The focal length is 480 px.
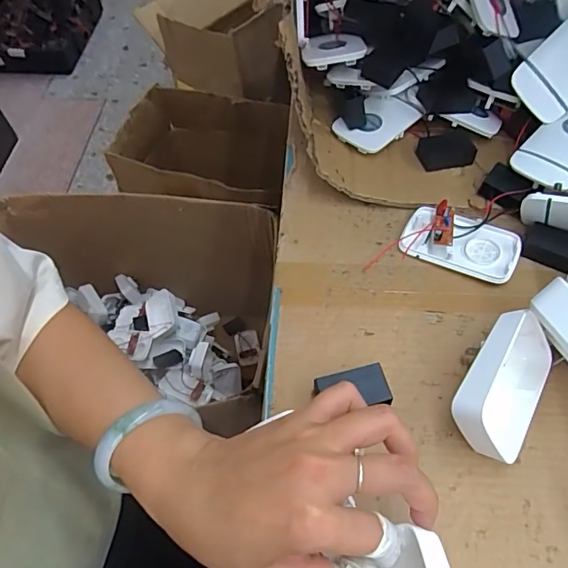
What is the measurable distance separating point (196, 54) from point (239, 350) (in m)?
0.866

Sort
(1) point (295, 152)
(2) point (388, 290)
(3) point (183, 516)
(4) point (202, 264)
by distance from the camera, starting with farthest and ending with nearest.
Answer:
(4) point (202, 264) > (1) point (295, 152) > (2) point (388, 290) > (3) point (183, 516)

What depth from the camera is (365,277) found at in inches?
15.63

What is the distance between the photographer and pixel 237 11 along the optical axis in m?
1.659

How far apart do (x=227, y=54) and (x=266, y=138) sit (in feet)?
1.113

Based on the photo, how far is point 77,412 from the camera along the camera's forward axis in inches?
11.82

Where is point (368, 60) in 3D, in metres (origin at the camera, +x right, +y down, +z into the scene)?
(0.076, -0.199, 0.442)

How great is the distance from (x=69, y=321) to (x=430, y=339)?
0.259m

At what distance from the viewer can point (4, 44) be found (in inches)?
76.19

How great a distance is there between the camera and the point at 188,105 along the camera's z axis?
1.205 metres

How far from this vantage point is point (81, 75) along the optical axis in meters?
1.970

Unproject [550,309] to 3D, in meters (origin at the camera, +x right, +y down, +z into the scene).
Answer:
(0.166, 0.016, 0.287)

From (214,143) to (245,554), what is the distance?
4.026ft

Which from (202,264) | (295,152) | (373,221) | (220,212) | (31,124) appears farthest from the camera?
(31,124)

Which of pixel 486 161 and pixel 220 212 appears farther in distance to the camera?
pixel 220 212

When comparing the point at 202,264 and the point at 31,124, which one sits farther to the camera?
the point at 31,124

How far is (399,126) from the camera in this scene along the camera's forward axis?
464 mm

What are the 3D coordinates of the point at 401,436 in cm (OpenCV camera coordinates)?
(6.0, 7.8, 23.6)

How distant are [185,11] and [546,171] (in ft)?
5.155

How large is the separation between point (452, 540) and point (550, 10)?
1.598 ft

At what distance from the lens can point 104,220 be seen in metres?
1.056

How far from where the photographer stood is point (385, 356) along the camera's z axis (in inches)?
13.83

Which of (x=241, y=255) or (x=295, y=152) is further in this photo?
(x=241, y=255)
